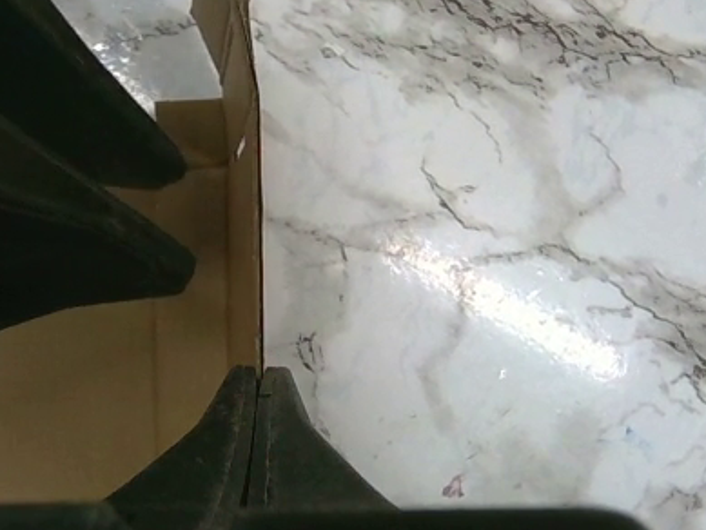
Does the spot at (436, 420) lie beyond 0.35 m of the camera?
no
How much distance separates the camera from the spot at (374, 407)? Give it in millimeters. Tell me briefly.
The spot at (374, 407) lies at roughly 244 mm from the camera.
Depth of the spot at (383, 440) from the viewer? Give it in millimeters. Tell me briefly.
The spot at (383, 440) appears at a camera distance of 244 mm.
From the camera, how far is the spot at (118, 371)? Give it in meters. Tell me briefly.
Along the camera's viewing axis, the spot at (118, 371) is 0.23 m out.
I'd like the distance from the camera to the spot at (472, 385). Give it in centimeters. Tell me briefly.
Looking through the camera, the spot at (472, 385) is about 25 cm away.
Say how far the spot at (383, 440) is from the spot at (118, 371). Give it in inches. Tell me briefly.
The straight-line distance between the spot at (383, 440) and the spot at (118, 371) is 4 in.
